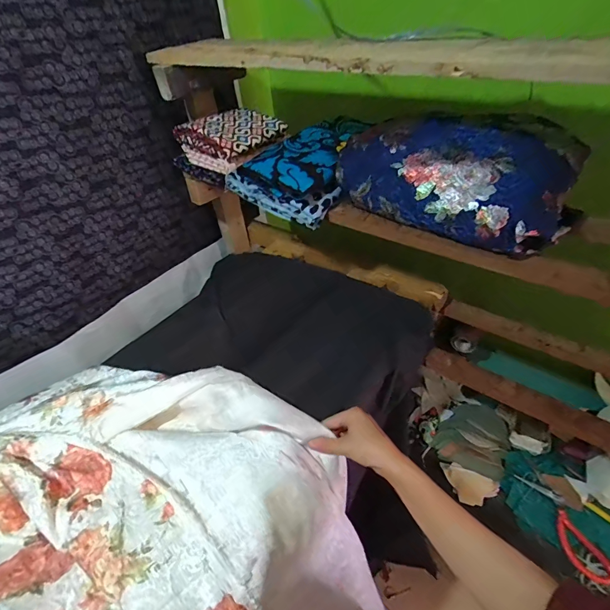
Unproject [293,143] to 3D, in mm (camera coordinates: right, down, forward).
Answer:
(-21, -288, 669)

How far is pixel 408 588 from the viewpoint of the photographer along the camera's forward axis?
3.520 ft

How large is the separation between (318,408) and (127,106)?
0.770 m

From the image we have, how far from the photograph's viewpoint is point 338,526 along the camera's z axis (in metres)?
0.530

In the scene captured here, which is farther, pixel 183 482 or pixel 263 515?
pixel 183 482

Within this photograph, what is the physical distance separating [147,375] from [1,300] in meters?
0.331

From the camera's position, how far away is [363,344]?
83.1cm

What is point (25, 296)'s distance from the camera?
718mm

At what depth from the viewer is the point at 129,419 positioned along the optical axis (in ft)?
1.758

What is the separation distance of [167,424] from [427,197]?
49.3cm

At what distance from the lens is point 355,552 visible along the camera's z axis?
0.588m

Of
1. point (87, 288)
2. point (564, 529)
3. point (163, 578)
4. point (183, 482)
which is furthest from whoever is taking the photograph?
point (87, 288)

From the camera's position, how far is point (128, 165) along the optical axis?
0.795 m

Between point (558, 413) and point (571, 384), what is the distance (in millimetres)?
351

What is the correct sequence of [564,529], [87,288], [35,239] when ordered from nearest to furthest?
[564,529], [35,239], [87,288]

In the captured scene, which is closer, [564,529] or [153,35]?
[564,529]

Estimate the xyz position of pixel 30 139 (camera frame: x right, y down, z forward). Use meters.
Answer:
(-0.470, -0.283, 0.643)

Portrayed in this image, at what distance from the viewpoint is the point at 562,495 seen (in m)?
0.665

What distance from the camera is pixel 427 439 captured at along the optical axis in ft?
2.599

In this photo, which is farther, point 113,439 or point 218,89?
point 218,89

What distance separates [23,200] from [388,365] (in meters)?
0.760

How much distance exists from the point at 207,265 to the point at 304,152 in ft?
1.653

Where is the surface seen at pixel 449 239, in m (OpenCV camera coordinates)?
(0.200, -0.090, 0.519)
